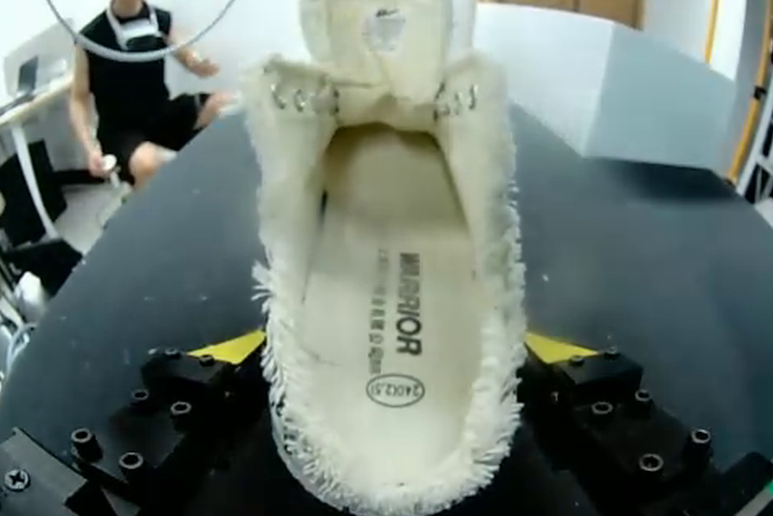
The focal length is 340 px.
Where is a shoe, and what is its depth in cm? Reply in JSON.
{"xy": [396, 154], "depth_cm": 17.8}
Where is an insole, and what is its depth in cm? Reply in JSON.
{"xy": [389, 318], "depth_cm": 11.6}
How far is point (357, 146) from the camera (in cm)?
18.1
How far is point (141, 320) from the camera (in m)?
0.126
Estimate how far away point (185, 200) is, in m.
0.212
